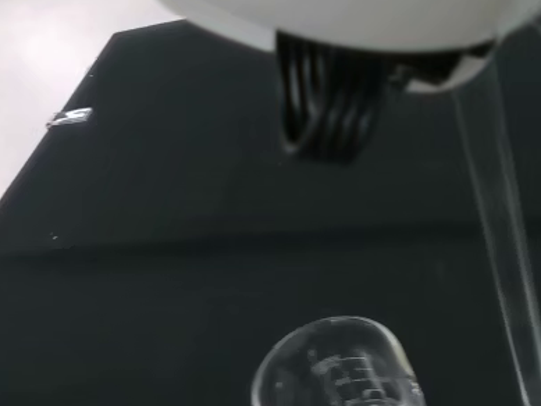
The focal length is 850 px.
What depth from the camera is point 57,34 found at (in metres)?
2.858

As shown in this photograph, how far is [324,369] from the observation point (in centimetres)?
39.6

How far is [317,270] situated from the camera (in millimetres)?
546

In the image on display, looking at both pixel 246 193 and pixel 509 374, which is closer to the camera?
pixel 509 374

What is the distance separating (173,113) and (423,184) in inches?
10.82

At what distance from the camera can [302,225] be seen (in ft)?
1.913

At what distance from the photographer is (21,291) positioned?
64.3 centimetres

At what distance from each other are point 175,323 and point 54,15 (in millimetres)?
2611

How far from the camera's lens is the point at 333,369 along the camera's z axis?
15.65 inches

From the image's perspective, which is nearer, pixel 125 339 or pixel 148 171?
pixel 125 339

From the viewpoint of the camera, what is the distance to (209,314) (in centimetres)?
55.1

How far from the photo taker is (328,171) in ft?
2.016

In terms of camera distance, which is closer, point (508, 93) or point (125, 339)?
point (125, 339)

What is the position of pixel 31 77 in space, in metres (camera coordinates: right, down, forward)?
(-0.748, -0.394, 2.685)

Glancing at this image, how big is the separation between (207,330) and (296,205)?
0.116 metres

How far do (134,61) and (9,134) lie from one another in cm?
171.3

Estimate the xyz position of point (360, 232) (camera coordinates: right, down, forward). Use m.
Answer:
(0.059, 0.020, 0.557)
